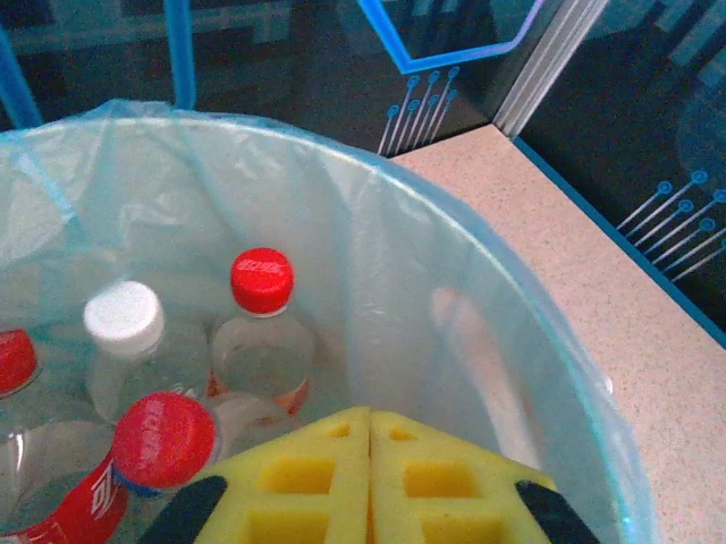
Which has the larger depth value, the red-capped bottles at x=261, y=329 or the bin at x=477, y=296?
the red-capped bottles

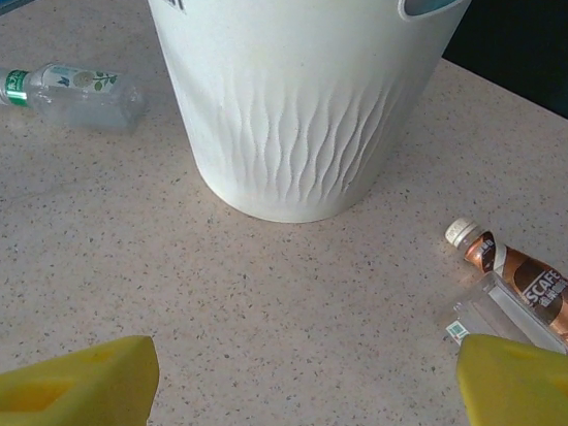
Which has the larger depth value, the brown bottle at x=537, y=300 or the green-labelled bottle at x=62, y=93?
the green-labelled bottle

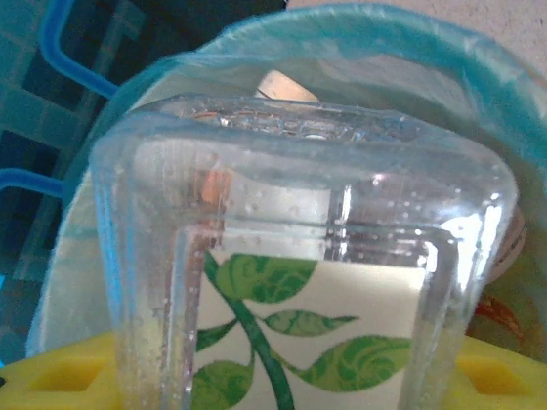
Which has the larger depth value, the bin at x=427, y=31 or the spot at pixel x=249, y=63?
the spot at pixel x=249, y=63

